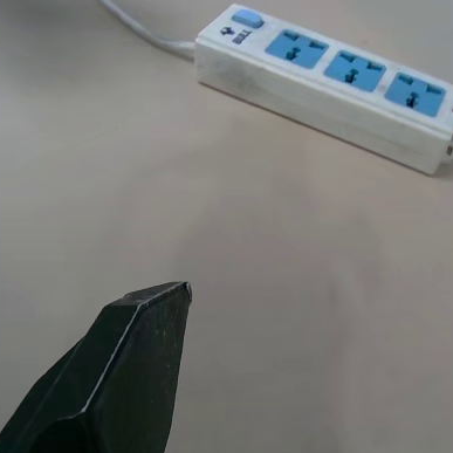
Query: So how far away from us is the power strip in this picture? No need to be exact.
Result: 288 millimeters
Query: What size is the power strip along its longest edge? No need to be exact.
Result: 174 millimeters
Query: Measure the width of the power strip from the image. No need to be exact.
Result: 60 millimeters
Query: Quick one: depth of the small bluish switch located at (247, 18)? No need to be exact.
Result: 311 millimeters
